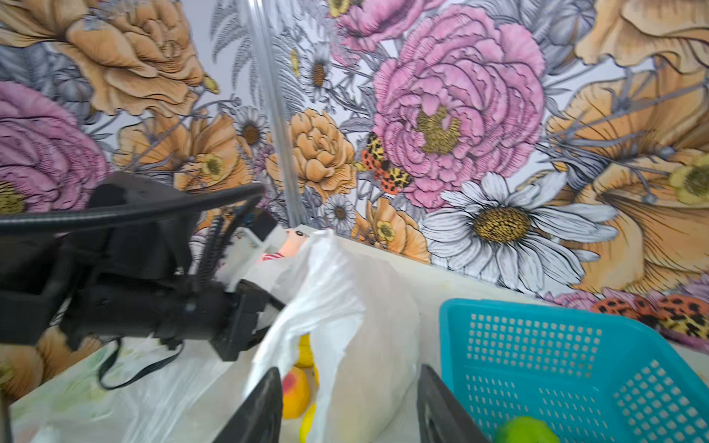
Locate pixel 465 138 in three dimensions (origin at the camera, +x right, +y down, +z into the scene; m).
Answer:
(0.222, -0.154, 0.519)

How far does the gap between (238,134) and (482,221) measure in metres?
0.659

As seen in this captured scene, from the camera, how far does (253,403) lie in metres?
0.071

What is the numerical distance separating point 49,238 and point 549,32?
2.022 feet

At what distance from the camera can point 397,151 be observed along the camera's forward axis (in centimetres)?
61.7

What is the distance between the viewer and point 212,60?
2.043 feet

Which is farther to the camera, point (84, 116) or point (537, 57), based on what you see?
point (84, 116)

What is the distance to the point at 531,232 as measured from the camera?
511 millimetres

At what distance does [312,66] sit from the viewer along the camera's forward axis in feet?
2.183

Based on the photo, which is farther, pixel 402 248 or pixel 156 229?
pixel 402 248

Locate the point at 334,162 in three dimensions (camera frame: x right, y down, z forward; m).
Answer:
(-0.058, -0.158, 0.745)

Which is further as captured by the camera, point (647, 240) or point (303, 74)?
point (303, 74)

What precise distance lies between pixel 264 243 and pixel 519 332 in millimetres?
383

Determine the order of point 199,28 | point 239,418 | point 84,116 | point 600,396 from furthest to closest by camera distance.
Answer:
point 199,28 > point 84,116 > point 600,396 > point 239,418

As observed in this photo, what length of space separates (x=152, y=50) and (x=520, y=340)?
844mm

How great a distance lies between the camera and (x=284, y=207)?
898 mm

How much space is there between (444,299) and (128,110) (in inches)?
29.44

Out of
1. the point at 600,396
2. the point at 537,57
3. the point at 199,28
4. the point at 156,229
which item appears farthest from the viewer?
the point at 199,28

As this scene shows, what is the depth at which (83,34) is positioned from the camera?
0.450 m

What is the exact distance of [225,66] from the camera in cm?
64.9

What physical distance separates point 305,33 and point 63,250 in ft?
2.141

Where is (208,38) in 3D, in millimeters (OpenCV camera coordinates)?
(-344, -400, 607)

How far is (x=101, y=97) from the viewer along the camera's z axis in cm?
48.2
